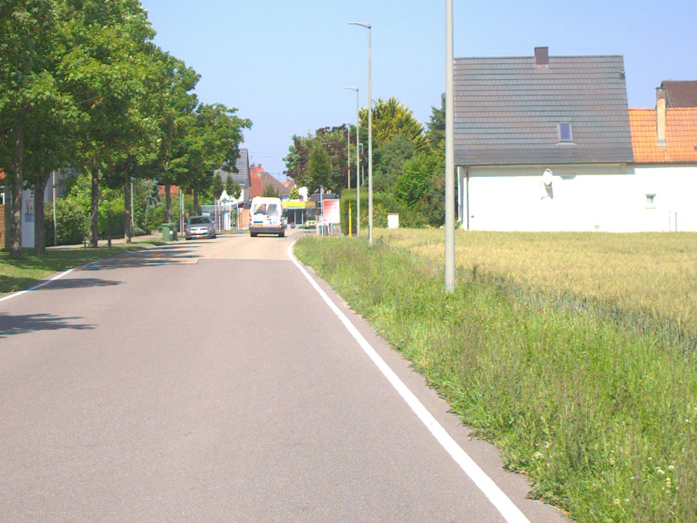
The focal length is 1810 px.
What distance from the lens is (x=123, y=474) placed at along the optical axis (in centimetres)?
1080

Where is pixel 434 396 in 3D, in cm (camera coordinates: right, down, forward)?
(74, 115, 1561)

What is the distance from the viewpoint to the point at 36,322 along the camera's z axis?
82.3ft

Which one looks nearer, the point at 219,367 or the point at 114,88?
the point at 219,367

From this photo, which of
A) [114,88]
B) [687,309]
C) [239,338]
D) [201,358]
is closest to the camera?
[687,309]

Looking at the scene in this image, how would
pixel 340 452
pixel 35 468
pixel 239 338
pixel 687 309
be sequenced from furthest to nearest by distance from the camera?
pixel 239 338, pixel 687 309, pixel 340 452, pixel 35 468

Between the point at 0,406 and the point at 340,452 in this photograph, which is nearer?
the point at 340,452

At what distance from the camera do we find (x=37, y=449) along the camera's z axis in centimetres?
1175

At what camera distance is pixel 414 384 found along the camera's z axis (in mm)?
16513

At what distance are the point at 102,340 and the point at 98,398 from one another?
6912 millimetres

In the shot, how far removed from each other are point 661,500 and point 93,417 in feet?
20.8

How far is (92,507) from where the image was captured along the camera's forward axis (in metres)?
9.45

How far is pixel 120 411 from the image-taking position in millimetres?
14101

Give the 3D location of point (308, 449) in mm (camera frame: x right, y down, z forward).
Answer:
(-263, 1247, 12046)

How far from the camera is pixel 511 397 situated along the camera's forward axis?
12.4 m

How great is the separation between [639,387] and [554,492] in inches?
129

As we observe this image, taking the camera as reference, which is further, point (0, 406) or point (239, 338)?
point (239, 338)

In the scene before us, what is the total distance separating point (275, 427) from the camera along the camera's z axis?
13121mm

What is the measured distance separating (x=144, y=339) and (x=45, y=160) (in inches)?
1440

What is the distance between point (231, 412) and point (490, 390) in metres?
2.03

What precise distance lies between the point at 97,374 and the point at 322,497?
7.67 meters

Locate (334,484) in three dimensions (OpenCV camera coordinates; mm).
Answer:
(-80, 1265, 10336)

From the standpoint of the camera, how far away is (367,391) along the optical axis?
1594 cm
